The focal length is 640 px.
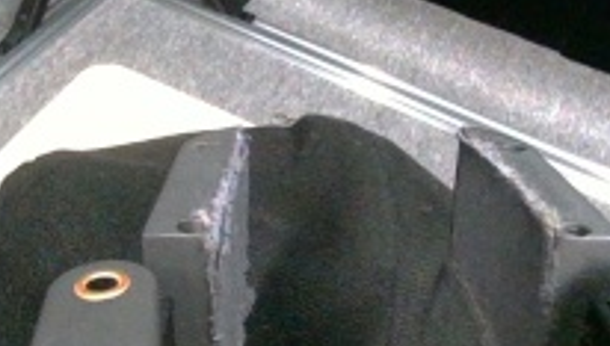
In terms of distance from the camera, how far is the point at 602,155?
4.659ft

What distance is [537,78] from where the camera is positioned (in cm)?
154.7

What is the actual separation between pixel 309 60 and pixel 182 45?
0.301m

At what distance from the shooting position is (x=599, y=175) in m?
1.379

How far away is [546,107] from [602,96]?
16.2 centimetres

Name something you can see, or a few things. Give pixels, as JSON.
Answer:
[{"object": "black hat", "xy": [39, 241]}]

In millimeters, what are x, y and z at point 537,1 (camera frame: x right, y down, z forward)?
(471, -349, 1289)

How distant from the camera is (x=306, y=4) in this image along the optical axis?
160.8 centimetres

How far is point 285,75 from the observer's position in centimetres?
146.9

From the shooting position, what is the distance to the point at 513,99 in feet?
4.903

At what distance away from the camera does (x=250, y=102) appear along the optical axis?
141.0cm

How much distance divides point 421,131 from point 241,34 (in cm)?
49.3

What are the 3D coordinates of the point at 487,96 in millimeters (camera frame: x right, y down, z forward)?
(422, -180, 1488)

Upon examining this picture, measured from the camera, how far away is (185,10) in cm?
156.1
